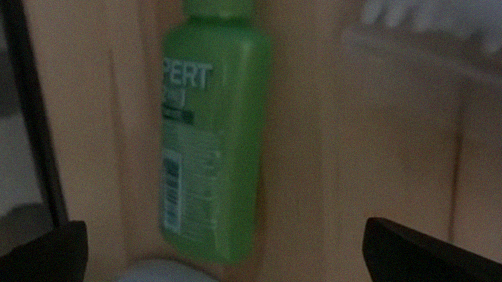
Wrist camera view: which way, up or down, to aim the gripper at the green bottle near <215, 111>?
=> Up
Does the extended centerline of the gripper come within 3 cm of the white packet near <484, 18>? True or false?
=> False
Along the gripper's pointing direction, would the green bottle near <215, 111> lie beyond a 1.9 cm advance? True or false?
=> True
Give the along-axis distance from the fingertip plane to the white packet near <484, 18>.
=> Approx. 1.0 cm
